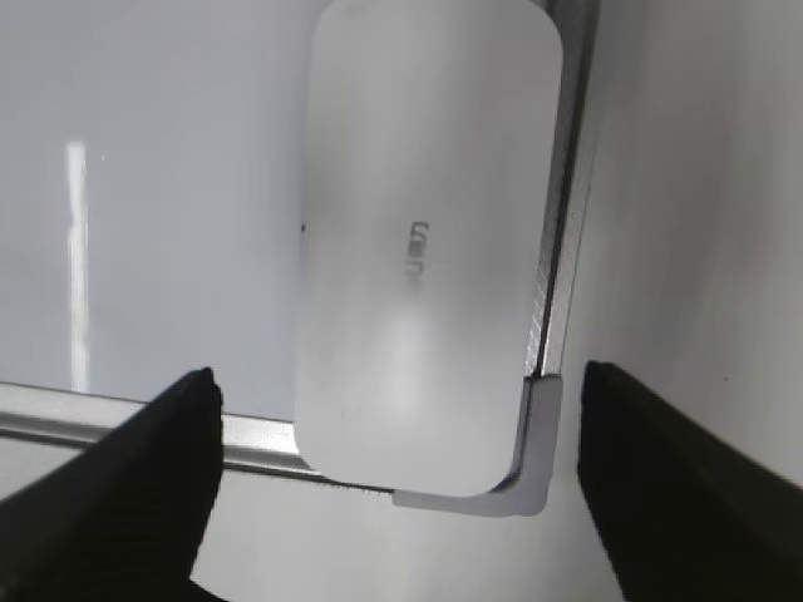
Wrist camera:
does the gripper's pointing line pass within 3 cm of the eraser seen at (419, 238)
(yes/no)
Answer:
yes
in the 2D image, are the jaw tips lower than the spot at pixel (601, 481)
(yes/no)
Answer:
No.
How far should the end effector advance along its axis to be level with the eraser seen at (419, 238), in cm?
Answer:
The eraser seen at (419, 238) is 5.5 cm ahead.
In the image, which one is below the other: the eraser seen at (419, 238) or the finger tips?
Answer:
The finger tips appear below the eraser seen at (419, 238) in the image.
